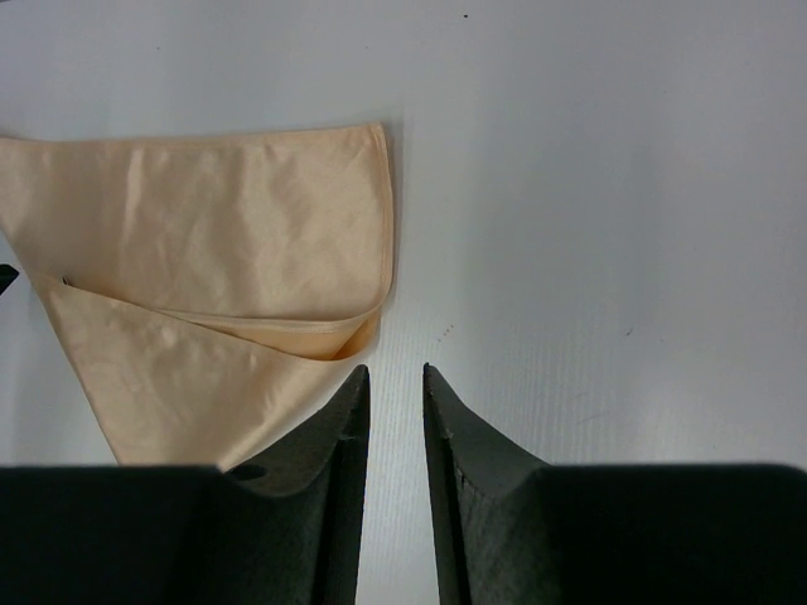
How should I move, left or right, to get my gripper in line with the cloth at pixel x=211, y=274? Reply in plain English.
=> From the hand's current position, the cloth is to the left.
For this image, determine the depth of the cloth. Roughly is fine. Reply in plain English.
=> The camera sees the cloth at a depth of 378 mm.
